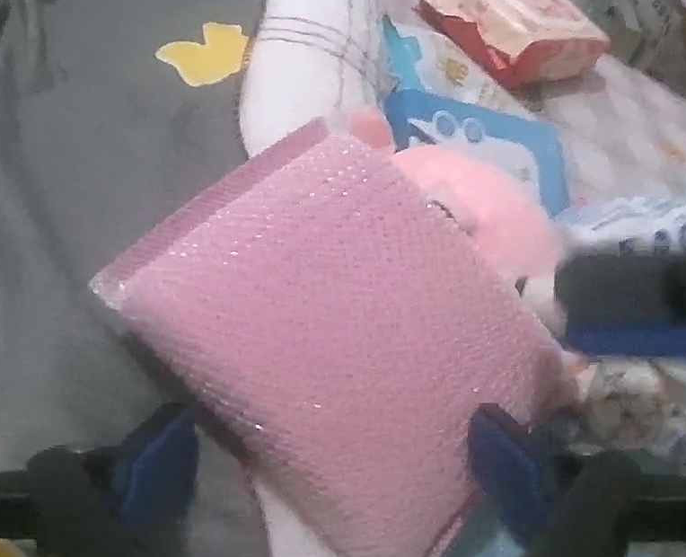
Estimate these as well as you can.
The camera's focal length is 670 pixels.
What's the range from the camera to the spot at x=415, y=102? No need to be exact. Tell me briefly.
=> 33 cm.
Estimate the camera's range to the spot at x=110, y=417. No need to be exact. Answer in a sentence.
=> Its depth is about 16 cm.
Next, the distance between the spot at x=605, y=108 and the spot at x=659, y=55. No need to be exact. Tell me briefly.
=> Estimated: 134 cm.
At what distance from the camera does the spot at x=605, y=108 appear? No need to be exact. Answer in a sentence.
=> Its depth is about 56 cm.
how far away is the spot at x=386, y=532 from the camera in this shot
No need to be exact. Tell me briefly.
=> Looks like 15 cm.
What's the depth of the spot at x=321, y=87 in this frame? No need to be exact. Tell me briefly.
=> About 28 cm from the camera.
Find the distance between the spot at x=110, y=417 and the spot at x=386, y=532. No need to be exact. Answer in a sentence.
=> I'd say 7 cm.
